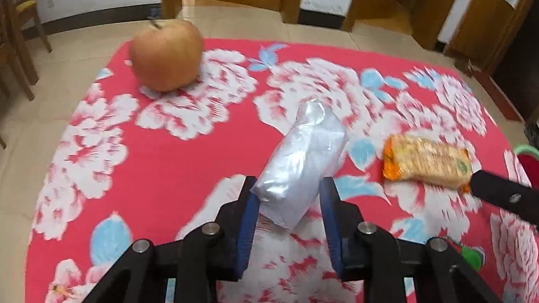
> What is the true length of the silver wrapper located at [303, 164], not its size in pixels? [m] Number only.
0.070
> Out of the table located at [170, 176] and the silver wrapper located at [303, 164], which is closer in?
silver wrapper
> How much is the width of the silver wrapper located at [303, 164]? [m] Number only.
0.029
